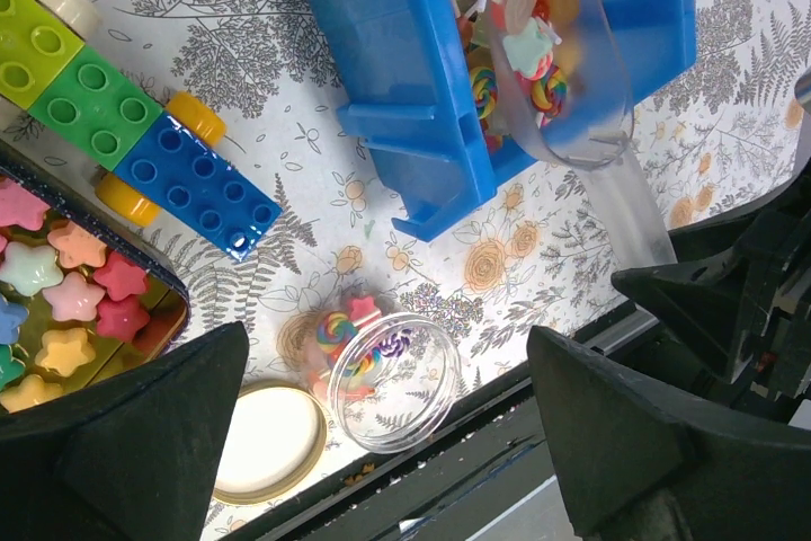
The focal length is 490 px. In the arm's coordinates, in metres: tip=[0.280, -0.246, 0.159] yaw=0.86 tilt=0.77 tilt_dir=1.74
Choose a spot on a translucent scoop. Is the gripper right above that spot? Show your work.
Translucent scoop: pixel (581, 141)
Spot straight below the gripper: (246, 239)
Gap right in the image ≈ 0.141 m
Gap up in the image ≈ 0.054 m
Image right, in the arm's axes = (cos(yaw), sin(yaw)) = (cos(0.86), sin(0.86)) = (0.652, 0.758)
Image up, in the arm's axes = (-sin(yaw), cos(yaw)) = (-0.758, 0.652)
Move = gap right × image right + gap up × image up = 0.141 × (0.652, 0.758) + 0.054 × (-0.758, 0.652) = (0.051, 0.142) m
Goal = tip + move = (0.280, -0.246) + (0.051, 0.142) = (0.331, -0.104) m
Distance to move = √(0.051² + 0.142²) = 0.151 m
Lined up (within 0.02 m)? 0.151 ≥ 0.02, so no
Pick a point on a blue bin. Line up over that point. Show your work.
Blue bin: pixel (409, 112)
Spot straight below the gripper: (246, 239)
Gap right in the image ≈ 0.048 m
Gap up in the image ≈ 0.067 m
Image right, in the arm's axes = (cos(yaw), sin(yaw)) = (cos(0.86), sin(0.86)) = (0.652, 0.758)
Image up, in the arm's axes = (-sin(yaw), cos(yaw)) = (-0.758, 0.652)
Move = gap right × image right + gap up × image up = 0.048 × (0.652, 0.758) + 0.067 × (-0.758, 0.652) = (-0.019, 0.080) m
Goal = tip + move = (0.280, -0.246) + (-0.019, 0.080) = (0.261, -0.166) m
Distance to move = √((-0.019)² + 0.080²) = 0.082 m
Lined up before moving (within 0.02 m)? 0.082 ≥ 0.02, so no
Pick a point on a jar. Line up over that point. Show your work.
Jar: pixel (382, 388)
Spot straight below the gripper: (246, 239)
Gap right in the image ≈ 0.089 m
Gap up in the image ≈ -0.122 m
Image right, in the arm's axes = (cos(yaw), sin(yaw)) = (cos(0.86), sin(0.86)) = (0.652, 0.758)
Image up, in the arm's axes = (-sin(yaw), cos(yaw)) = (-0.758, 0.652)
Move = gap right × image right + gap up × image up = 0.089 × (0.652, 0.758) + (-0.122) × (-0.758, 0.652) = (0.151, -0.012) m
Goal = tip + move = (0.280, -0.246) + (0.151, -0.012) = (0.431, -0.258) m
Distance to move = √(0.151² + (-0.012)²) = 0.151 m
Lined up before moving (within 0.02 m)? 0.151 ≥ 0.02, so no
